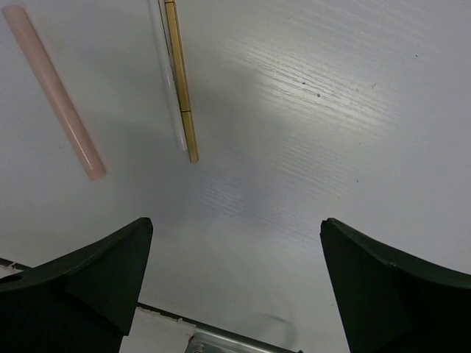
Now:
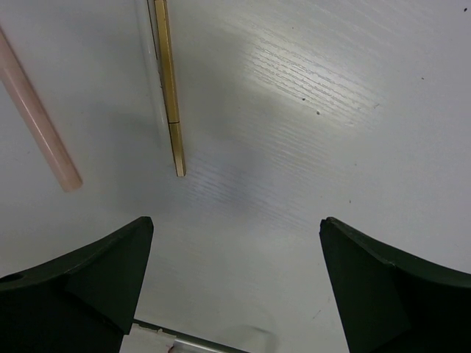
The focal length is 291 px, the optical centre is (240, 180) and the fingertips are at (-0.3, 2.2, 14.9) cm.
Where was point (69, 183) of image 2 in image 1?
[95, 172]
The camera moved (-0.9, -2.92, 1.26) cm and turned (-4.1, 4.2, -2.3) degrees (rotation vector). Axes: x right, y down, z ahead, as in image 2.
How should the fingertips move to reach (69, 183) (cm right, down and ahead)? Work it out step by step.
Same point in image 1: (95, 172)
Lens distortion: small
Corrected for the turn = (95, 172) rotated by (4.1, -4.2, 2.3) degrees = (67, 144)
Parallax in y = 144 - 183 = -39 px
Pixels from centre = 144 - 180 = -36 px
Depth = (focal length * move down - pixels from centre * move ahead) / parallax = (291 * (-2.92) - (-36) * 1.26) / (-39) = (-849.72 - (-45.36)) / (-39) = -804.36 / (-39) = 20.6 cm
Right of the camera ~ -12.3 cm
Down from the camera ~ 0.2 cm
From the fingertips = (right, down, depth) - fingertips = (-12.3, 0.2, 20.6) - (-0.3, 2.2, 14.9) = (-12.0, -2.0, 5.7) cm
Would closing now pinch that exact spot? no
